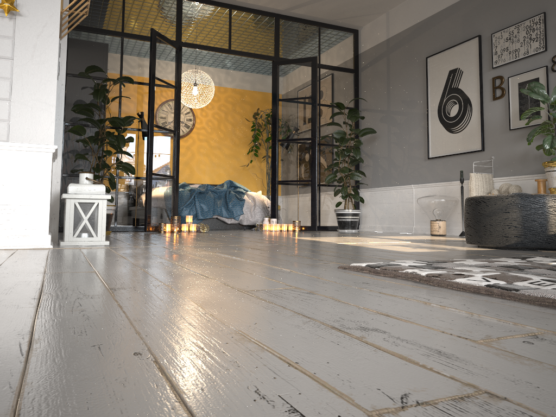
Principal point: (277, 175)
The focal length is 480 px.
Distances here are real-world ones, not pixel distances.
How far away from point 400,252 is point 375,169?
409 centimetres

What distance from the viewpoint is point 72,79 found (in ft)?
18.0

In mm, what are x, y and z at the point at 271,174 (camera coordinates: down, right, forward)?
(-15, -84, 6456)

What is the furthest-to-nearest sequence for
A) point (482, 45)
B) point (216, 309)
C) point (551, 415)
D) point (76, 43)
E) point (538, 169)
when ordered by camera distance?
point (76, 43) → point (482, 45) → point (538, 169) → point (216, 309) → point (551, 415)

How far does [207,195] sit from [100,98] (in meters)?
2.09

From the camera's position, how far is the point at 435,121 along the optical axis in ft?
18.4

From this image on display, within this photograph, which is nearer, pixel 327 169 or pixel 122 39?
pixel 122 39

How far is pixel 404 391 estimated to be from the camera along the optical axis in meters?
0.54

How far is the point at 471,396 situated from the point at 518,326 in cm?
41

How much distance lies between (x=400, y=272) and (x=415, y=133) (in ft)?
15.4

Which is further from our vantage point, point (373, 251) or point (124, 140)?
point (124, 140)

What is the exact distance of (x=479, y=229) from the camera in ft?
10.1

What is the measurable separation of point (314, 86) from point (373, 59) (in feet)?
3.64

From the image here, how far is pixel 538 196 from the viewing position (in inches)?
113

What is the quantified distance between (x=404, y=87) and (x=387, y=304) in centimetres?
548

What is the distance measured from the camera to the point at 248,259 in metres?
2.09

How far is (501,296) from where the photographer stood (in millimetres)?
1150

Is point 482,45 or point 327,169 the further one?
point 327,169

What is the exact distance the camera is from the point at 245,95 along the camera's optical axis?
30.4ft

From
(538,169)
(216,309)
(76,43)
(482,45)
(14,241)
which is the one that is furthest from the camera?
(76,43)

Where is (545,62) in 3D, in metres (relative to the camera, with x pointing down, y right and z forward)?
(-1.03, 2.45, 4.39)

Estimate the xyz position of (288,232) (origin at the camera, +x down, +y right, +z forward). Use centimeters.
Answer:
(71, 13, 606)

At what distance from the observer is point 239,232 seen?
19.3 feet
